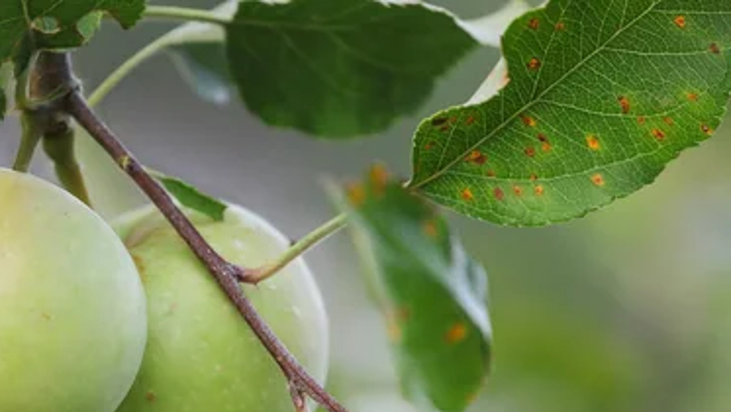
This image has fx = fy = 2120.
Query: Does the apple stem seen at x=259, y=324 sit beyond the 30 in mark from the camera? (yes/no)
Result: No
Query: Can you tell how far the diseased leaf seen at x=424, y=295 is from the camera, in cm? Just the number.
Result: 39.6
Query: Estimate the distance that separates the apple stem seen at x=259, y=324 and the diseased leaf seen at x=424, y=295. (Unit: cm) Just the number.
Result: 5.7
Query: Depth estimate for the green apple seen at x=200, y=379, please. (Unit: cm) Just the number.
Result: 46.3
